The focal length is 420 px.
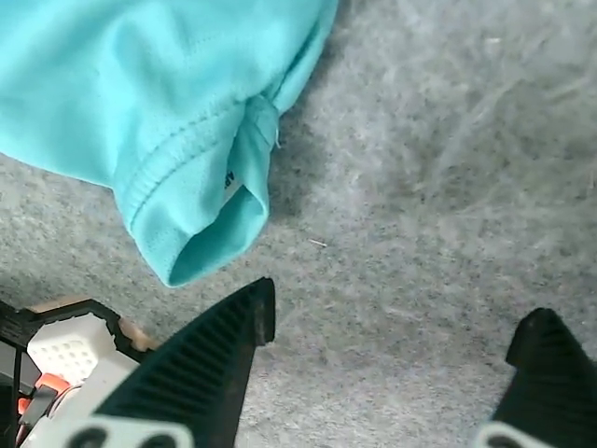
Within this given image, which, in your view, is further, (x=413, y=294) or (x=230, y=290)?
(x=230, y=290)

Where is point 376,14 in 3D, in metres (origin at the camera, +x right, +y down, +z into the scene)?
(0.018, -0.055, 0.111)

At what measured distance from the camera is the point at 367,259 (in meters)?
0.165

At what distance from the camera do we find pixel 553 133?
0.391 ft

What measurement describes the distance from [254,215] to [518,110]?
8.7 cm

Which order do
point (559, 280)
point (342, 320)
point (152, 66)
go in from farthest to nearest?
point (342, 320)
point (559, 280)
point (152, 66)

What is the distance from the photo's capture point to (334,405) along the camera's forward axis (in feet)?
0.788

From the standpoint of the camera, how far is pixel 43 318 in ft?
0.819

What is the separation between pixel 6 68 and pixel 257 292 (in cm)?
11.1

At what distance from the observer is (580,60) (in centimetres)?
10.6

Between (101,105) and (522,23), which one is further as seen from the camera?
(101,105)

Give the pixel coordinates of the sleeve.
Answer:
[201, 234]

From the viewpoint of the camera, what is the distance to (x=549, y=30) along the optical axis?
0.104 m

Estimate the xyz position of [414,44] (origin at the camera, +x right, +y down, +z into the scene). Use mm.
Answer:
(29, -48, 113)

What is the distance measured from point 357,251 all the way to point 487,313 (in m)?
0.058

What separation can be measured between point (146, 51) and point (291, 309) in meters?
0.120

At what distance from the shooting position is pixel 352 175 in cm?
14.3

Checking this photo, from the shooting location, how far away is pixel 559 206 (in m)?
0.133
